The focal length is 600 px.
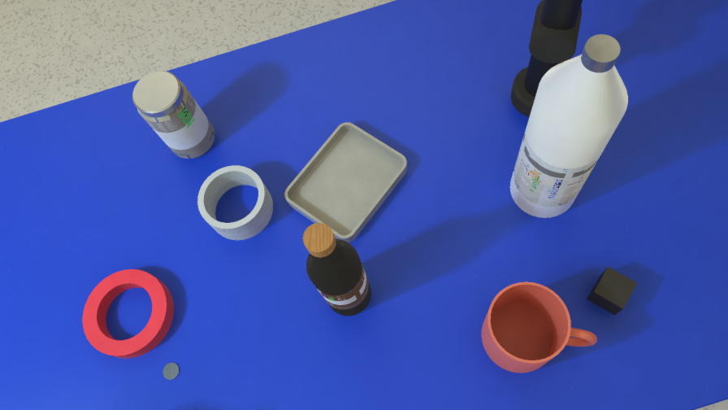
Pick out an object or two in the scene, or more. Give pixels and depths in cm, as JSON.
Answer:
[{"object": "block", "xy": [612, 290], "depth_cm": 72.0}, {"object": "coin", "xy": [171, 371], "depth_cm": 77.6}]

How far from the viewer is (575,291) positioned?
761 mm

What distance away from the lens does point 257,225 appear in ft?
2.688

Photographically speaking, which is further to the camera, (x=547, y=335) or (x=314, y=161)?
(x=314, y=161)

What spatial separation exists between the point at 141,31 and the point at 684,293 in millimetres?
1732

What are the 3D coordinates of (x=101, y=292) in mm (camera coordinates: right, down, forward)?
(-353, 117, 803)

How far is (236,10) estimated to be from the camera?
6.216 ft

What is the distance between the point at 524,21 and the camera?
92.1 centimetres

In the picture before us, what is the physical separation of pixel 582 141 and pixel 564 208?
0.658 ft

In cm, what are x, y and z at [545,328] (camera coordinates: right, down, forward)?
(22.6, 15.3, 74.4)

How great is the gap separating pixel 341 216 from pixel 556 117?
1.123 feet

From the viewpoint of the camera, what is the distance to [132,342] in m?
0.773

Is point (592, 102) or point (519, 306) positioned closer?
point (592, 102)

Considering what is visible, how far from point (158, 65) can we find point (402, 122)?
1230 millimetres

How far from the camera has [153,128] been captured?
81.0cm

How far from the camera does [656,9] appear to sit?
90.4cm

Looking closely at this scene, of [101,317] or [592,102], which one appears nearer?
[592,102]

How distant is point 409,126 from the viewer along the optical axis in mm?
874
